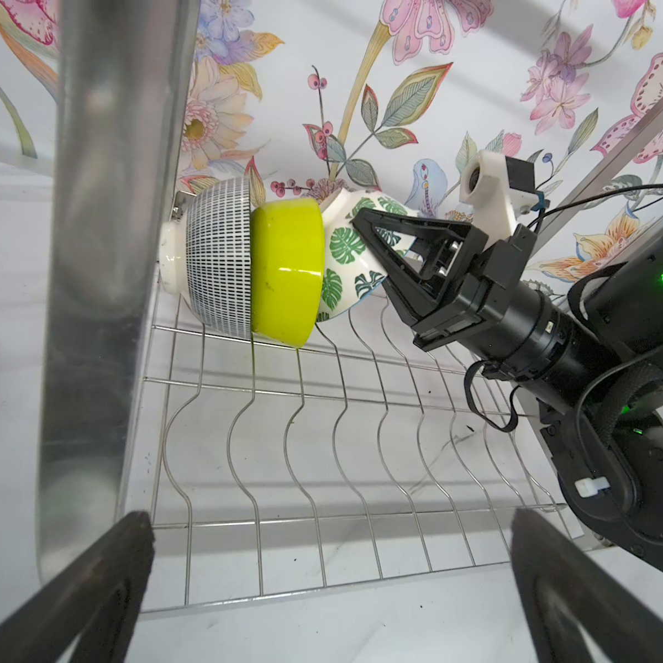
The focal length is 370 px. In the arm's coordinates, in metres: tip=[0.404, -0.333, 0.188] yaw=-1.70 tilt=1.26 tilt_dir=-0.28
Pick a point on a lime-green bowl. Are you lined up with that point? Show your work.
Lime-green bowl: pixel (284, 222)
Going straight down, the gripper lands at: (197, 632)
Offset right in the picture: about -0.011 m, after correcting for the viewing angle (in raw pixels, the point is right of the landing spot)
Offset up in the picture: about 0.197 m
Picture right, in the arm's axes = (cos(yaw), sin(yaw)) = (cos(-1.70), sin(-1.70)) = (-0.129, -0.992)
Picture up, in the arm's axes = (-sin(yaw), cos(yaw)) = (0.992, -0.129)
Move = offset right * picture right + offset up * picture up = -0.011 * (-0.129, -0.992) + 0.197 * (0.992, -0.129) = (0.197, -0.015) m
Goal = tip + move = (0.404, -0.333) + (0.197, -0.015) = (0.601, -0.348) m
Distance to move = sqrt(0.197^2 + (-0.015)^2) = 0.198 m
Lined up (within 0.02 m)? 0.198 >= 0.02, so no
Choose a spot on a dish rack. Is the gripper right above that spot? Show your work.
Dish rack: pixel (332, 438)
Going straight down, the gripper lands at: (197, 632)
Offset right in the picture: about 0.083 m
Offset up in the picture: about 0.126 m
Picture right, in the arm's axes = (cos(yaw), sin(yaw)) = (cos(-1.70), sin(-1.70)) = (-0.129, -0.992)
Picture up, in the arm's axes = (-sin(yaw), cos(yaw)) = (0.992, -0.129)
Move = offset right * picture right + offset up * picture up = 0.083 * (-0.129, -0.992) + 0.126 * (0.992, -0.129) = (0.114, -0.099) m
Goal = tip + move = (0.404, -0.333) + (0.114, -0.099) = (0.518, -0.432) m
Distance to move = sqrt(0.114^2 + (-0.099)^2) = 0.151 m
Lined up (within 0.02 m)? 0.151 >= 0.02, so no
